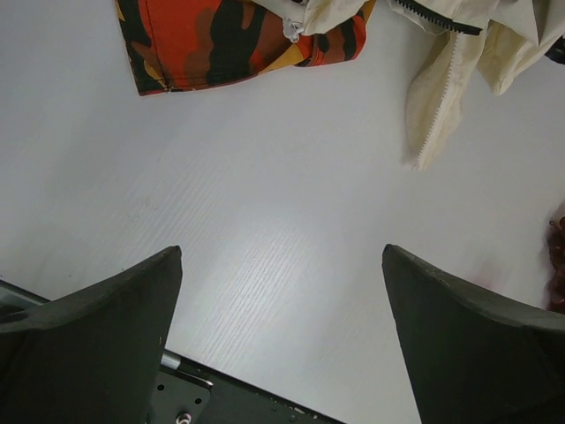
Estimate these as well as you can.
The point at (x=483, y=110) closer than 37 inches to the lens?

yes

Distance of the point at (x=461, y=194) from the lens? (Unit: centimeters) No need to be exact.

41 centimeters

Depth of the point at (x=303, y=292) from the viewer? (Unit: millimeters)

365 millimeters

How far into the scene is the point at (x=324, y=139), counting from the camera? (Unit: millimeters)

343 millimeters

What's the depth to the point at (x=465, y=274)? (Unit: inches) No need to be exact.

17 inches

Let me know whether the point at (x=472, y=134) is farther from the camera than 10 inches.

yes

